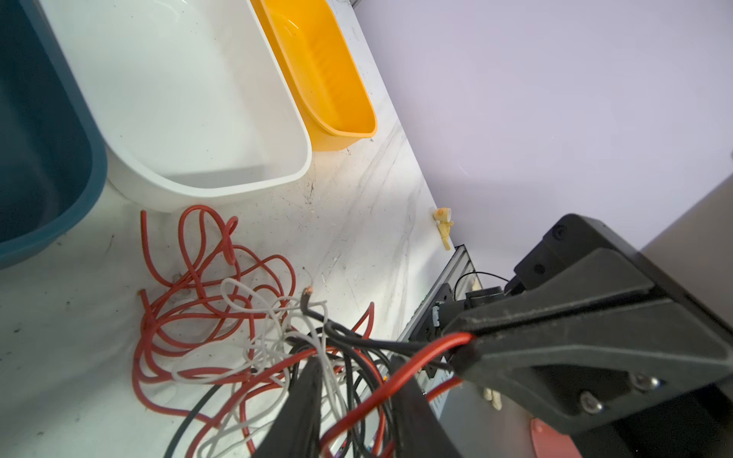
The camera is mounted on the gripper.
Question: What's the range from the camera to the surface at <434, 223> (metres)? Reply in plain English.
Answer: The surface at <434, 223> sits 0.622 metres from the camera.

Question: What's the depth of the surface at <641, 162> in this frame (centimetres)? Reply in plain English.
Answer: The surface at <641, 162> has a depth from the camera of 50.5 centimetres.

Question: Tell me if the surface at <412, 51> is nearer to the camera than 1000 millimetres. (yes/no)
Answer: Yes

